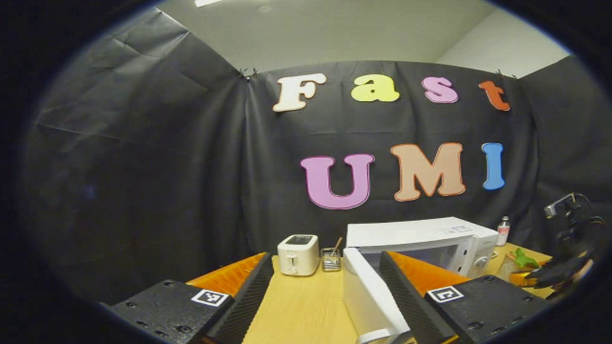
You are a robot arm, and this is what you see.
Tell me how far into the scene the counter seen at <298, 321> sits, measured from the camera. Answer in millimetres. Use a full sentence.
In this image, the depth of the counter seen at <298, 321> is roughly 409 millimetres.

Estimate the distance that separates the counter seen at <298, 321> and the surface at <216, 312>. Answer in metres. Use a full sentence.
Between the counter seen at <298, 321> and the surface at <216, 312>, the distance is 0.523 metres.

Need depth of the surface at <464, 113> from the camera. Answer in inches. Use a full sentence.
The surface at <464, 113> is at a depth of 28.2 inches.

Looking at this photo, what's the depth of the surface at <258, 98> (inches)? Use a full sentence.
The camera sees the surface at <258, 98> at a depth of 34.5 inches.

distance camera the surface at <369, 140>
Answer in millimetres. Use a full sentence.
The range from the camera to the surface at <369, 140> is 803 millimetres.

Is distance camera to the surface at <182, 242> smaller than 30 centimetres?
No

